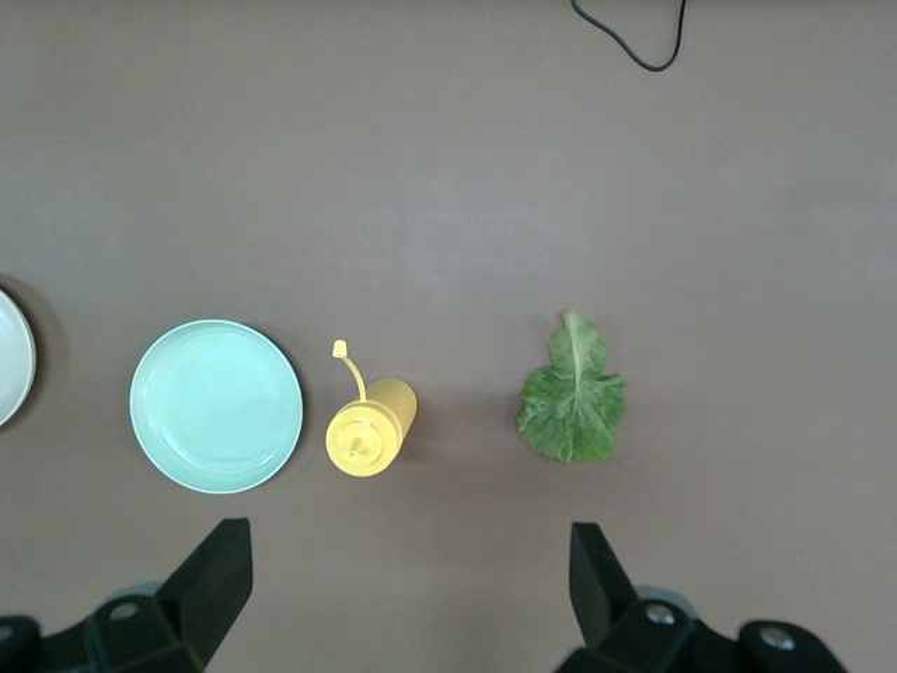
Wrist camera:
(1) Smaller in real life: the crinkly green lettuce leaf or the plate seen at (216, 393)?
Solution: The crinkly green lettuce leaf.
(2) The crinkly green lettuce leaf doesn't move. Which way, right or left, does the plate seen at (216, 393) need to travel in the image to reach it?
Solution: Right.
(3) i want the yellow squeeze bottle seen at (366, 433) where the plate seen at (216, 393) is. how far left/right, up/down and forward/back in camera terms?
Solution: Left: 200 mm / up: 16 mm / forward: 174 mm.
